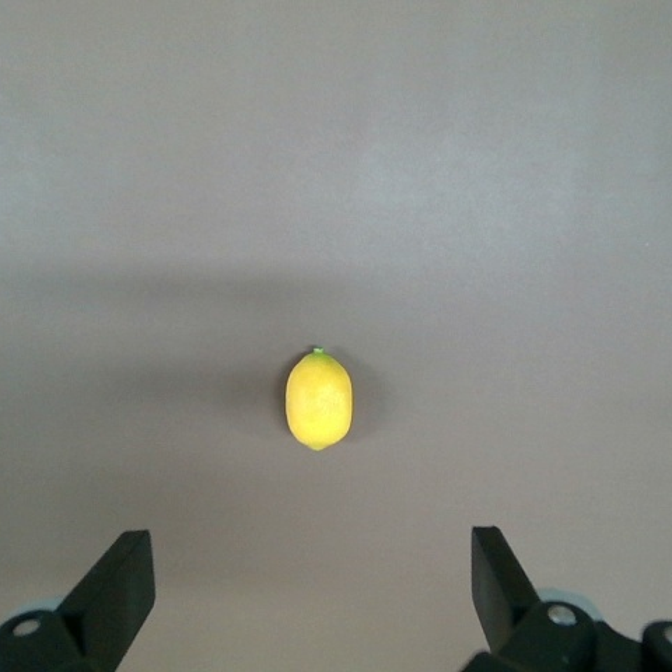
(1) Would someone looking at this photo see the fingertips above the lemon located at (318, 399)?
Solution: no
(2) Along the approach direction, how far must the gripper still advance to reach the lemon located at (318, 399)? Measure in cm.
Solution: 30.4
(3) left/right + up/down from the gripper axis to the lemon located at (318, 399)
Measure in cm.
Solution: 1.3 to the left and 2.9 down
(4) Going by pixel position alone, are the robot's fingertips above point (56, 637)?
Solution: yes
